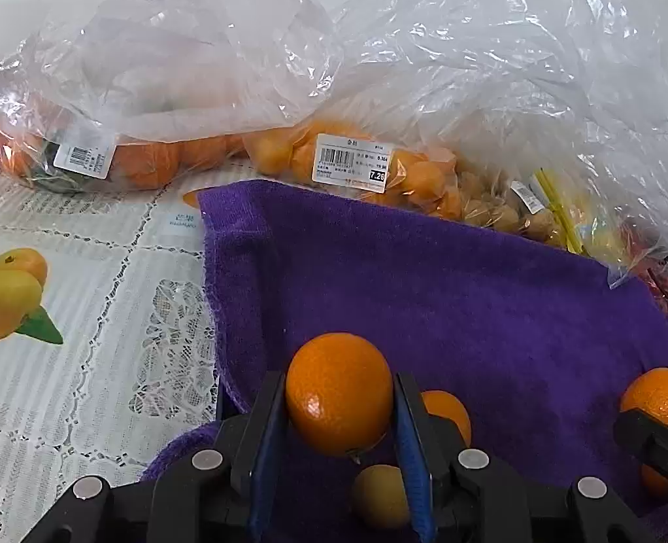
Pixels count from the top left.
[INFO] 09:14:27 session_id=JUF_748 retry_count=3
**Question:** what is distance between the purple towel at pixel (476, 298) and the small orange at pixel (338, 392)
**Answer:** 17.5 centimeters

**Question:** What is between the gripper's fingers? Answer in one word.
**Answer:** Orange

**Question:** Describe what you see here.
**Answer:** A black gripper holds an orange fruit over a purple cloth, with clear plastic bags of labelled produce behind it on a patterned tablecloth.

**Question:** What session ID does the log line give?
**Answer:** JUF_748

**Question:** Calculate the distance from the spot at (251, 428) to the small greenish fruit at pixel (378, 493).
**Answer:** 6.4 centimeters

**Question:** Tell me how far it is between the spot at (248, 511) and the spot at (616, 394).
**Answer:** 26.0 centimeters

**Question:** The small orange at pixel (338, 392) or the purple towel at pixel (476, 298): which one is farther away from the camera?
**Answer:** the purple towel

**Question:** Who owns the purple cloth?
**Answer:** I can't tell who owns it from a photo.

